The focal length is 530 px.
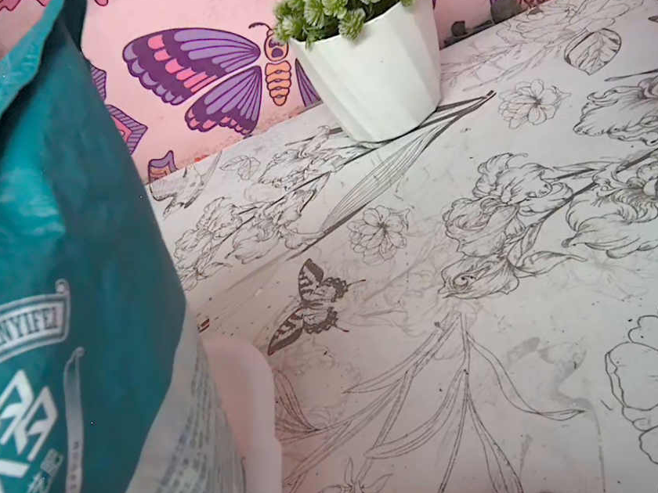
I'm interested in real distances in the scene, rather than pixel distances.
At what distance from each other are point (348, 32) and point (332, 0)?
27 mm

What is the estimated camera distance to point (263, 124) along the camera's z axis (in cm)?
68.9

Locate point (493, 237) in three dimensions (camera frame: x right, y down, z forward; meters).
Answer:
(0.119, -0.007, 0.403)

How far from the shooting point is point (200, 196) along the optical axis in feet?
2.016

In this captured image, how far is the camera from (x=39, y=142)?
12.6cm

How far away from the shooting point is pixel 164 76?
25.01 inches

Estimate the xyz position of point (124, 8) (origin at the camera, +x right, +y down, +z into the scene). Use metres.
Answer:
(-0.236, -0.256, 0.577)

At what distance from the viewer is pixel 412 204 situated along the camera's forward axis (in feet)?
1.511

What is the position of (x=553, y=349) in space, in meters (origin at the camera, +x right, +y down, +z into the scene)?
(0.130, 0.056, 0.329)

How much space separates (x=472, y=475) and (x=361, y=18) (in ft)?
1.060

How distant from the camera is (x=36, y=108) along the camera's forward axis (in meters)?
0.129

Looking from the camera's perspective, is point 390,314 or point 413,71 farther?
point 413,71

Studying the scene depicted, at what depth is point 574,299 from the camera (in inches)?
13.64

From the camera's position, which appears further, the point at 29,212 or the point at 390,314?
the point at 390,314

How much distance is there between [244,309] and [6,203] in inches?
13.34

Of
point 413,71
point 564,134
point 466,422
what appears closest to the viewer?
point 466,422

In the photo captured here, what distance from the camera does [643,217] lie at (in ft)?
1.205

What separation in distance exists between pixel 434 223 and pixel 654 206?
0.477 ft

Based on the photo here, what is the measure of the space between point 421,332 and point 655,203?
0.172 meters

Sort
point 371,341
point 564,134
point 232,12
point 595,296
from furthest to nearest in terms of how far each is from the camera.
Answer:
point 232,12, point 564,134, point 371,341, point 595,296

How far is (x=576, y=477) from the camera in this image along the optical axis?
0.280 metres

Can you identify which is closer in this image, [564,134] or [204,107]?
[564,134]

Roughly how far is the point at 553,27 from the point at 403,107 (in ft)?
0.599
